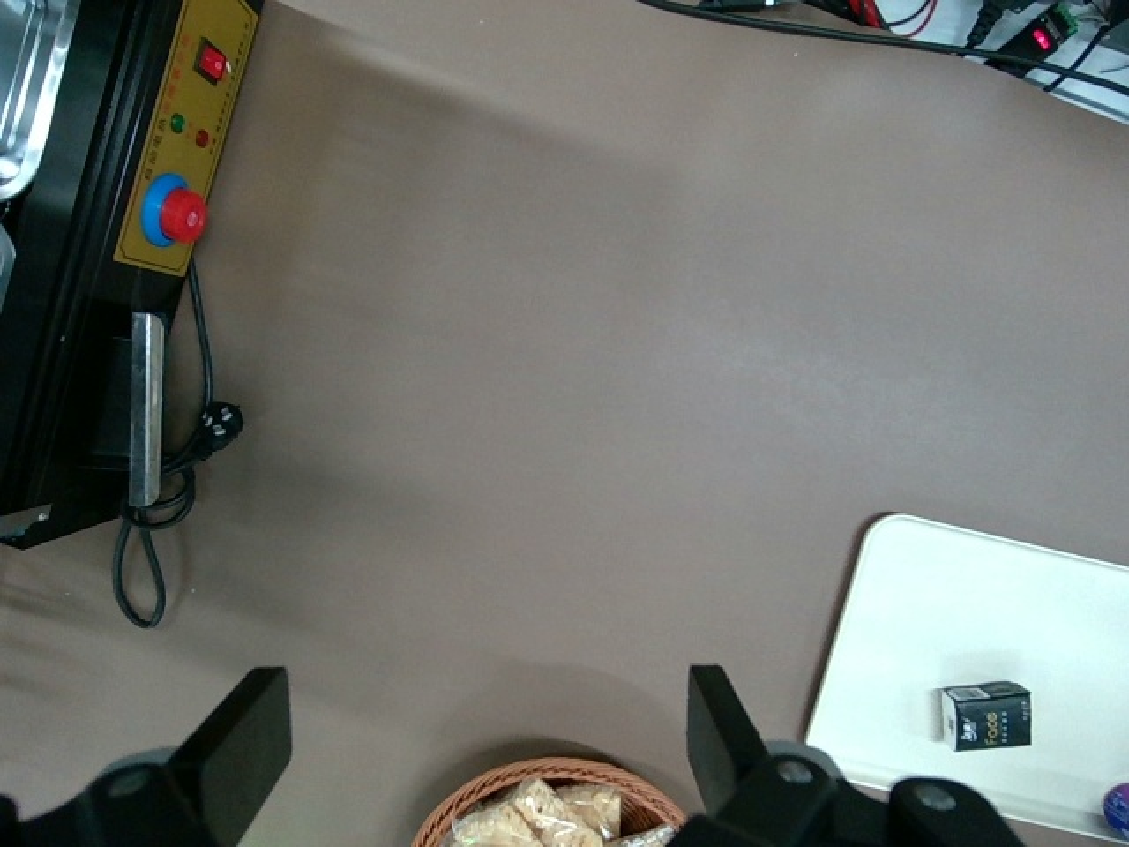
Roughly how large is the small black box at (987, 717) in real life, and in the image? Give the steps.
Actual size ≈ 5.3 cm
Endpoints: (984, 684), (990, 747)
Size in pixels = √((990 - 984)² + (747 - 684)²) = 63 px
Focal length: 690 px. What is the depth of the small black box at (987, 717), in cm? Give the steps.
Distance from the camera = focal length · actual size / size in pixels = 690 · 5.3 / 63 = 58.0 cm
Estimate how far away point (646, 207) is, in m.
0.59
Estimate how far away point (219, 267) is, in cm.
57.4
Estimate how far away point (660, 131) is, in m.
0.58
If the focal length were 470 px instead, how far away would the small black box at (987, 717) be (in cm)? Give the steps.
Distance from the camera = focal length · actual size / size in pixels = 470 · 5.3 / 63 = 39.5 cm
